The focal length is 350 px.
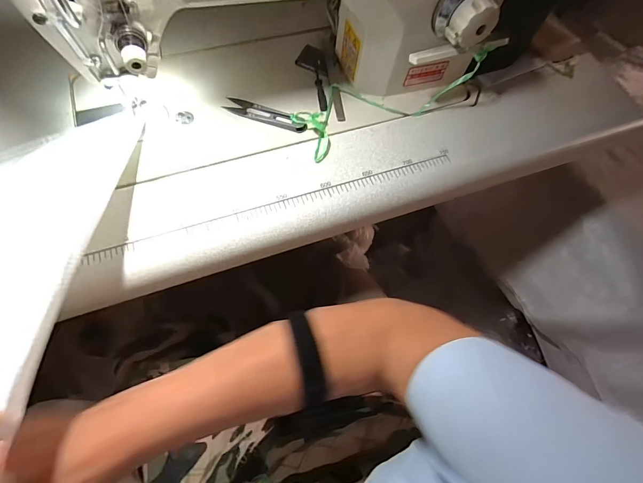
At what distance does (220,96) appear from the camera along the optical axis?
0.408 metres

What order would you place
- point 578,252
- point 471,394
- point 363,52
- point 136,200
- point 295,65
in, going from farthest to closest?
point 578,252 → point 295,65 → point 363,52 → point 136,200 → point 471,394

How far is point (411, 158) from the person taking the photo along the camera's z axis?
39.1 cm

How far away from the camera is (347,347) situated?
0.244 meters

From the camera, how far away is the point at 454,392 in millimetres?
203

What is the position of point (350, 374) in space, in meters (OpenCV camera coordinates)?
(0.020, 0.092, 0.239)

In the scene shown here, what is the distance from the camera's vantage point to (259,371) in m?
0.230

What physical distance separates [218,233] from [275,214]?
59mm

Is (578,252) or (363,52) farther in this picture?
(578,252)

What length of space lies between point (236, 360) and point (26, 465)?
0.370 ft

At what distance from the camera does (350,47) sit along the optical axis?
15.85 inches

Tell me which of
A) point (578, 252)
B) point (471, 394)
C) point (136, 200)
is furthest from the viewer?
point (578, 252)

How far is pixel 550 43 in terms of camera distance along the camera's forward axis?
448 millimetres

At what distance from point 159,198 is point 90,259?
85 mm

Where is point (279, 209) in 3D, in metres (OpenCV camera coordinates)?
(-0.043, -0.033, 0.357)

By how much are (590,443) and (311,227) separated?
0.267 m

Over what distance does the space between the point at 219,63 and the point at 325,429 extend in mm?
437

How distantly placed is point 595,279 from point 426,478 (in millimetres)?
498

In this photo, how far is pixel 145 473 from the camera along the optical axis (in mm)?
416

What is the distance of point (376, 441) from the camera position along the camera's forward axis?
319mm

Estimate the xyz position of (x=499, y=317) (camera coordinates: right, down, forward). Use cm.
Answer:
(39.3, 16.7, 76.3)

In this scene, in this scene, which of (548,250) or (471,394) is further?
(548,250)

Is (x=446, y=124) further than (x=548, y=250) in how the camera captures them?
No
